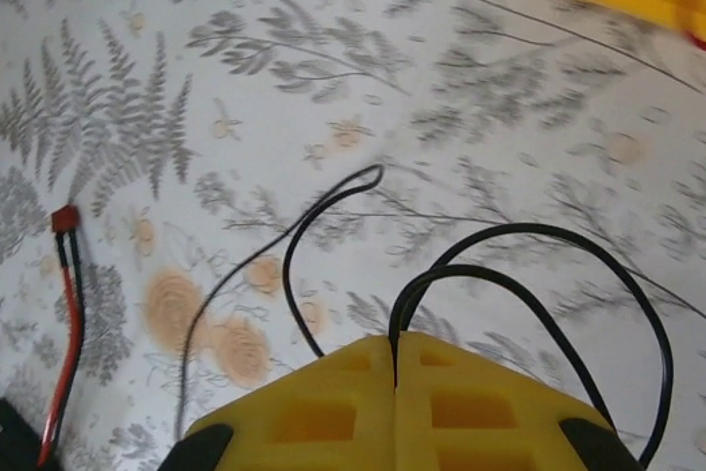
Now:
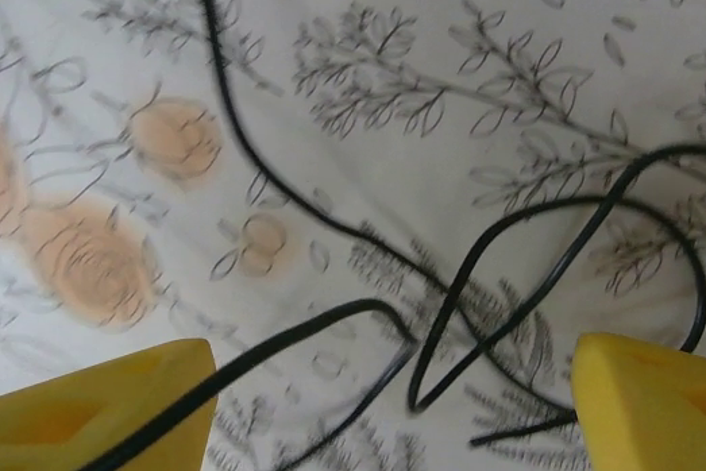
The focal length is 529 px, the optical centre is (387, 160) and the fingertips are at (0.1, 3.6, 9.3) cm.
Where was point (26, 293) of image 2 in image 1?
[215, 378]
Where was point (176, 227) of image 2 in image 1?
[273, 320]
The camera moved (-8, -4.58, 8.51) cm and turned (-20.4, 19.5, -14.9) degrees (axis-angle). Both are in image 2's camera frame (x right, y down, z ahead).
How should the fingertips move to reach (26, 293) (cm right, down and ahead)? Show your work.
In image 1: (215, 378)
Lens distortion: small
With the camera's turn undone = (215, 378) rotated by (20.4, -19.5, 14.9) degrees = (-32, 119)
Shift in y = 119 - 293 = -174 px
Pixels from centre = 119 - 160 = -41 px
Depth = (focal length * move down - pixels from centre * move ahead) / shift = (529 * (-4.58) - (-41) * 8.51) / (-174) = (-2422.82 - (-348.91)) / (-174) = -2073.91 / (-174) = 11.9 cm
Right of the camera = (x - centre x) * depth / focal length = (26 - 387) * 11.9 / 529 = -8.1 cm
Down from the camera = (y - centre y) * depth / focal length = (293 - 160) * 11.9 / 529 = 3.0 cm
Offset = (right, down, depth) - fingertips = (-8.1, 3.0, 11.9) - (0.1, 3.6, 9.3) = (-8.2, -0.6, 2.6) cm
Would the fingertips close on that exact spot? no
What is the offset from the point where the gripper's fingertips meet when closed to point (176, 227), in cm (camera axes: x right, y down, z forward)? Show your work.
In image 1: (273, 320)
Lens distortion: small
With the camera's turn undone = (273, 320) rotated by (20.4, -19.5, 14.9) degrees = (51, 72)
Shift in y = 72 - 227 = -155 px
Pixels from centre = 72 - 160 = -88 px
Depth = (focal length * move down - pixels from centre * move ahead) / shift = (529 * (-4.58) - (-88) * 8.51) / (-155) = (-2422.82 - (-748.88)) / (-155) = -1673.94 / (-155) = 10.8 cm
Right of the camera = (x - centre x) * depth / focal length = (176 - 387) * 10.8 / 529 = -4.3 cm
Down from the camera = (y - centre y) * depth / focal length = (227 - 160) * 10.8 / 529 = 1.4 cm
Offset = (right, down, depth) - fingertips = (-4.3, 1.4, 10.8) - (0.1, 3.6, 9.3) = (-4.4, -2.2, 1.5) cm
Would the fingertips close on that exact spot? no
